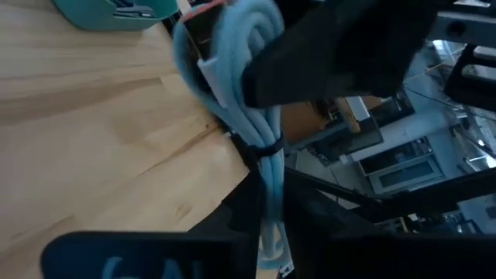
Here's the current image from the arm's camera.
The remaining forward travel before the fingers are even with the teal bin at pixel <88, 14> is 29cm.
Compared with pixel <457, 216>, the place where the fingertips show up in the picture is higher.
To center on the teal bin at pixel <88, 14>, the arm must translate left.
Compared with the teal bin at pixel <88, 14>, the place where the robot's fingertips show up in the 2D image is lower.
